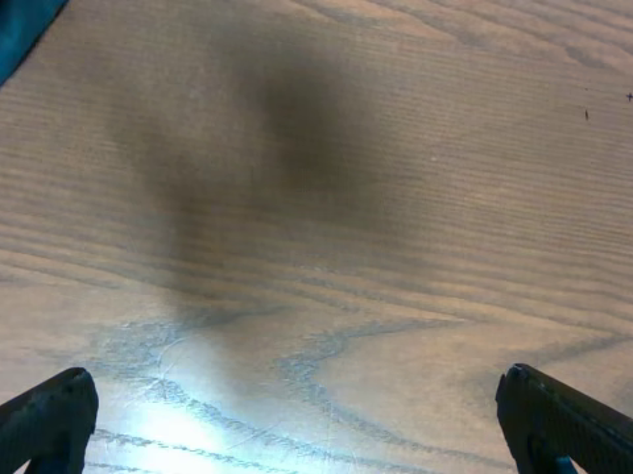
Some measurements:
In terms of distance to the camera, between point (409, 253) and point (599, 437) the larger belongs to point (409, 253).
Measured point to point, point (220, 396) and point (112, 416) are 5.6 cm apart.
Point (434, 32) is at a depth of 28.1 cm.
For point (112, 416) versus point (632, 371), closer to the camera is point (112, 416).
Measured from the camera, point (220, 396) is 22.7 cm away.
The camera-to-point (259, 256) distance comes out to 24.1 cm.
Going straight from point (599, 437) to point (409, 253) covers 19.0 cm.
